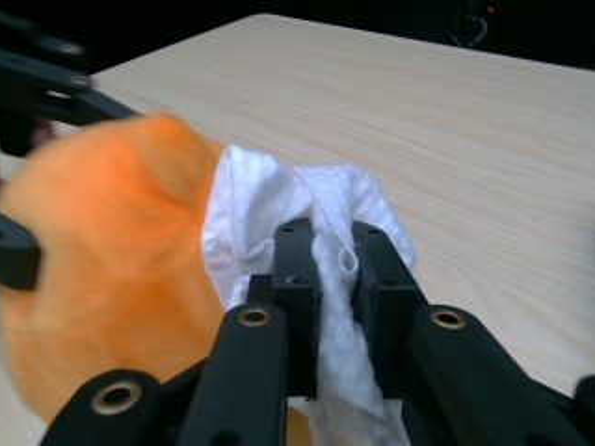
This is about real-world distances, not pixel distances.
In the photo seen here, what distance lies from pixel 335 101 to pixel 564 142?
8.01 inches

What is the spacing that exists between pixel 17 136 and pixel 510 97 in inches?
16.02

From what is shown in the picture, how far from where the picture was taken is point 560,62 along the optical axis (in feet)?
4.910

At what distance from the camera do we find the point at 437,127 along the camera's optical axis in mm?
361

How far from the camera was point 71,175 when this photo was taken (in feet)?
0.415

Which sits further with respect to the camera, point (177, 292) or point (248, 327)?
point (177, 292)

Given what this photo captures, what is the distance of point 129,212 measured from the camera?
0.125 m

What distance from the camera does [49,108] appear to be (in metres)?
0.157

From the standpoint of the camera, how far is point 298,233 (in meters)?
0.095

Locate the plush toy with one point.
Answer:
(106, 279)

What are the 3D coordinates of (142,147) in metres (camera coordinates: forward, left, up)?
(0.133, 0.052, 0.025)

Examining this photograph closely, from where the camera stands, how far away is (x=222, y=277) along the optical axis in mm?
100

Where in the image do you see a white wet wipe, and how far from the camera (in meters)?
(302, 210), 0.103 meters

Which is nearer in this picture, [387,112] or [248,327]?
[248,327]

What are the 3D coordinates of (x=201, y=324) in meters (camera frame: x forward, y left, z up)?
(0.103, 0.025, -0.026)

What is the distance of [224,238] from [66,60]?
0.129 m

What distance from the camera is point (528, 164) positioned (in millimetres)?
312

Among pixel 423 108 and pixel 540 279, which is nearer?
pixel 540 279

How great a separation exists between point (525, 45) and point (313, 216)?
1882mm
